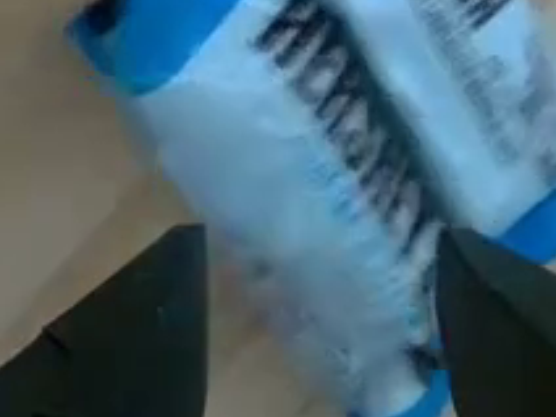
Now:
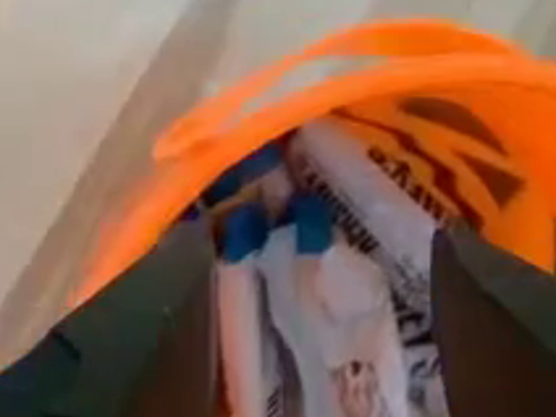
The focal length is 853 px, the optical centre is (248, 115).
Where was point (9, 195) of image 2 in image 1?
out of view
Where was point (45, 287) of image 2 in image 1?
out of view
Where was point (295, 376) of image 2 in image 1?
out of view
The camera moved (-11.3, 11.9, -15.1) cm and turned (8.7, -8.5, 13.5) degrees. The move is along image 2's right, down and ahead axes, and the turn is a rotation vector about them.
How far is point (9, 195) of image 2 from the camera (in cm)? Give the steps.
Match in image 1: out of view, so can't triangulate
Depth by eye ≈ 22.8 cm
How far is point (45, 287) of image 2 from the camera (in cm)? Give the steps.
Match in image 1: out of view, so can't triangulate
Depth by eye ≈ 23.3 cm
